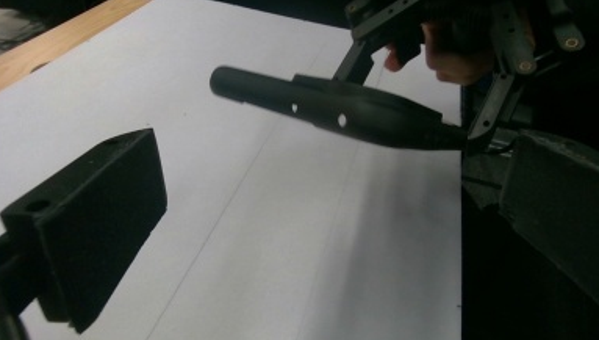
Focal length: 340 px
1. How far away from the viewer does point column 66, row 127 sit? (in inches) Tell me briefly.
It's about 14 inches away.
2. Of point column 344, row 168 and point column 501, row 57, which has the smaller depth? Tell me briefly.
Point column 501, row 57 is in front.
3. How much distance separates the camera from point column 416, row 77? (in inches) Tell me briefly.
The depth is 18 inches.
